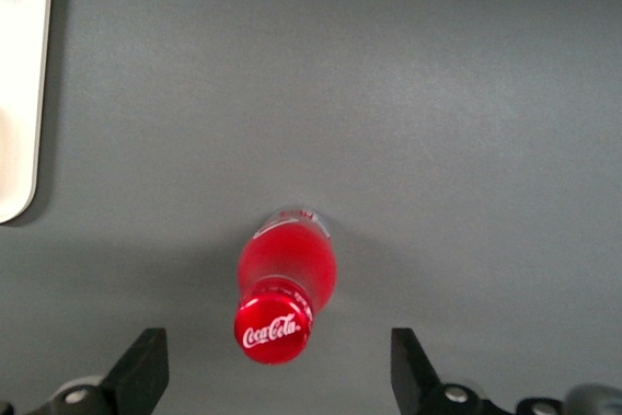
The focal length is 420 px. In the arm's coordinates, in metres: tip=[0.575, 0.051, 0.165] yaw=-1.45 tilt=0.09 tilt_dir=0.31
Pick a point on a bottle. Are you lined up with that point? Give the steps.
Bottle: at (283, 288)
Going straight down, the gripper lands at: (274, 339)
Offset right in the image ≈ 0.004 m
Offset up in the image ≈ 0.020 m
Image right, in the arm's axes = (cos(yaw), sin(yaw)) = (cos(-1.45), sin(-1.45)) = (0.121, -0.993)
Image up, in the arm's axes = (-sin(yaw), cos(yaw)) = (0.993, 0.121)
Move = offset right × image right + offset up × image up = 0.004 × (0.121, -0.993) + 0.020 × (0.993, 0.121) = (0.020, -0.002) m
Goal = tip + move = (0.575, 0.051) + (0.020, -0.002) = (0.595, 0.049) m
Length of the move = √(0.020² + (-0.002)²) = 0.02010 m
Lined up (within 0.02 m)? 0.02010 ≥ 0.02, so no
